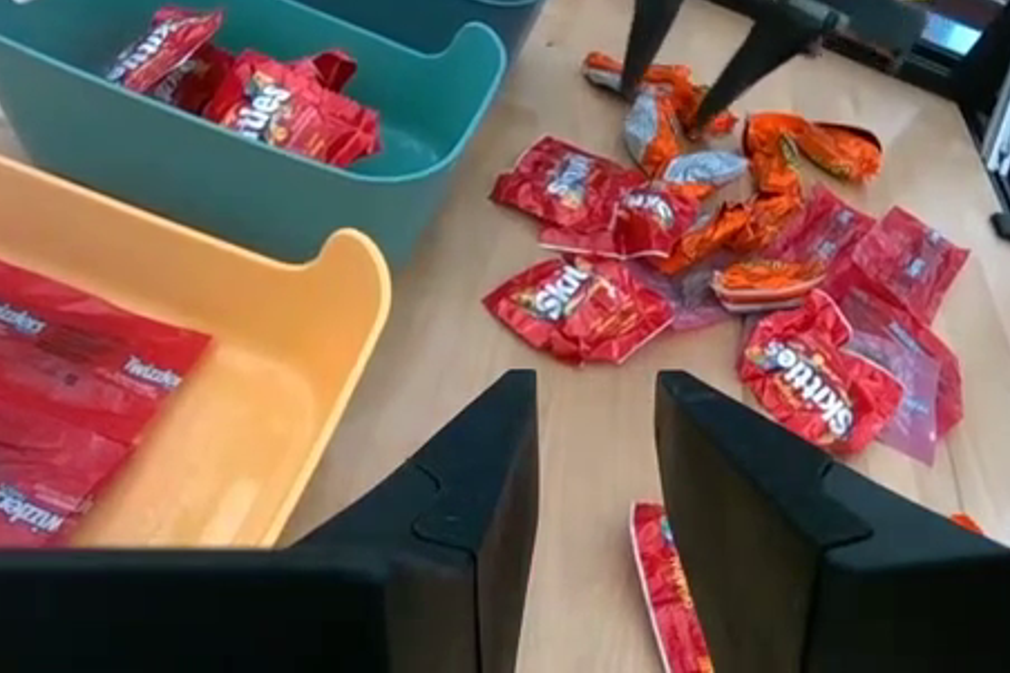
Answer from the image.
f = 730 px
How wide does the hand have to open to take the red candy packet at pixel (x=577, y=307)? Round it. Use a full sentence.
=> The physical width of the red candy packet at pixel (x=577, y=307) comes out to 6 cm.
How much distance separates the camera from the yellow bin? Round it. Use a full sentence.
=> Measured from the camera, the yellow bin is 24 cm away.
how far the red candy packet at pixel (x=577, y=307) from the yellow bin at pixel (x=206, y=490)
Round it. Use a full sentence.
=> Going straight from the red candy packet at pixel (x=577, y=307) to the yellow bin at pixel (x=206, y=490) covers 17 cm.
